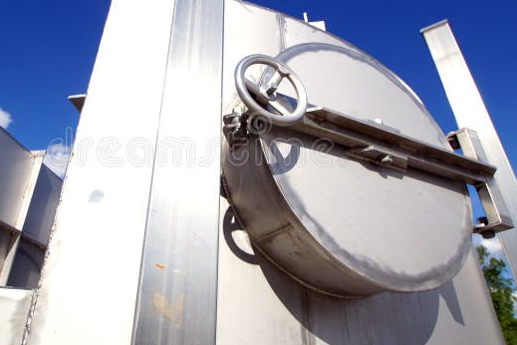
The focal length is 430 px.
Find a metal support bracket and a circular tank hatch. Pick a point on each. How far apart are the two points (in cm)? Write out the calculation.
Metal support bracket: pixel (483, 187), depth ≈ 125.3 cm
Circular tank hatch: pixel (346, 190), depth ≈ 102.6 cm
Difference in the image plane ≈ 48.1 cm
Depth difference = 125.3 - 102.6 = 22.7 cm
Total distance = sqrt(difference in the image plane^2 + depth difference^2) = sqrt(48.1^2 + 22.7^2) = 53.2 cm
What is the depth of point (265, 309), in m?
0.99
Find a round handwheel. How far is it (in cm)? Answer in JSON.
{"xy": [269, 91], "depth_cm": 92.5}
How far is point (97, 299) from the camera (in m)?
0.84
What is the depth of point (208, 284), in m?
0.62
